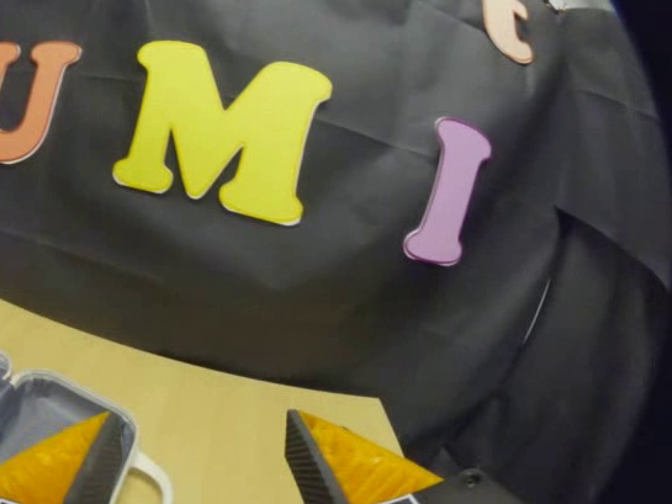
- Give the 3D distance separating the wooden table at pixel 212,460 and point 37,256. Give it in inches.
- About 23.2 in.
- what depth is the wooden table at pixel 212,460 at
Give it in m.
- I'd say 0.506 m.
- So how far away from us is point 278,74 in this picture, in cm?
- Roughly 62.1 cm from the viewpoint.
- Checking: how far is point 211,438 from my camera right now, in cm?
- Its depth is about 55.5 cm.
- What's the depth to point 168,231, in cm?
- It's 64.1 cm away.
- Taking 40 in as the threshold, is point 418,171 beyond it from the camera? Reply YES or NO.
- NO
